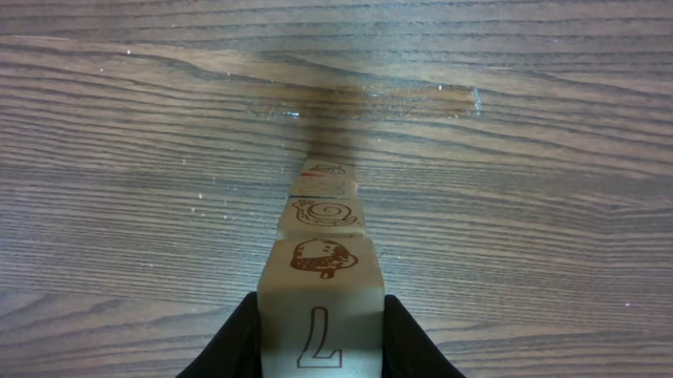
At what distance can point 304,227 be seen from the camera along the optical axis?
0.112 metres

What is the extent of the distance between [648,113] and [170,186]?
0.280m

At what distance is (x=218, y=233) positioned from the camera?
0.712ft

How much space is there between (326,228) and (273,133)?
0.101 metres

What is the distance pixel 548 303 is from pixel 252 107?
0.230 meters

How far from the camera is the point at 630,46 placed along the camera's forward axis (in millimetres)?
180

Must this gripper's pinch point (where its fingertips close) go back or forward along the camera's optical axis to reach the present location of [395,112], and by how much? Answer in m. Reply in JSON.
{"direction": "forward", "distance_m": 0.098}

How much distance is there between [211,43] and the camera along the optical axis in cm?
18.3

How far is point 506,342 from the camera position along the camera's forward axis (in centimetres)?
23.8

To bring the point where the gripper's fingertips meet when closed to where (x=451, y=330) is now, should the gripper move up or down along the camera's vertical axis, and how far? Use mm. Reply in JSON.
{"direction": "down", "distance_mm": 64}

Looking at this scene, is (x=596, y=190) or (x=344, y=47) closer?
(x=344, y=47)

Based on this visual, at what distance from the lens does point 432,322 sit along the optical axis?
0.234 metres

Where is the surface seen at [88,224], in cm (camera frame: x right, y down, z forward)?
(-15.7, 2.3, 21.7)

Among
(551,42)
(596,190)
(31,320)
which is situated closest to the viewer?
(551,42)

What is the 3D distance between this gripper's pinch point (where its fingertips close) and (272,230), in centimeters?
12.7

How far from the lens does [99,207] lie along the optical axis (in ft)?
0.699

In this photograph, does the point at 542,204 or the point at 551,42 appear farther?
the point at 542,204

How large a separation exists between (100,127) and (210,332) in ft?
0.500

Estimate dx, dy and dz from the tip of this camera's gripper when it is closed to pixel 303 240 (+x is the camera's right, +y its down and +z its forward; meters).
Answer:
(-0.009, -0.018, 0.010)

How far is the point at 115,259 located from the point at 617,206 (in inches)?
12.64

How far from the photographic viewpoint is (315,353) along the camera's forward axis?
82mm

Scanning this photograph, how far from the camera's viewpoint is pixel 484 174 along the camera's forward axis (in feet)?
0.664

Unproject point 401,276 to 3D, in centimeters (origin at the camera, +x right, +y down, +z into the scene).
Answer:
(4.4, 5.9, 22.4)

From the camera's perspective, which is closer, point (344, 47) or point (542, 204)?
point (344, 47)

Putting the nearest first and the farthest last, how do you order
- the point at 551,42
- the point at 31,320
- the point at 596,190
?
1. the point at 551,42
2. the point at 596,190
3. the point at 31,320

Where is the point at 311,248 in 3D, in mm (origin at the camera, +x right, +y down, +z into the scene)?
(-6, 18, 100)

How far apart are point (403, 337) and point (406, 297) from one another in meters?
0.169
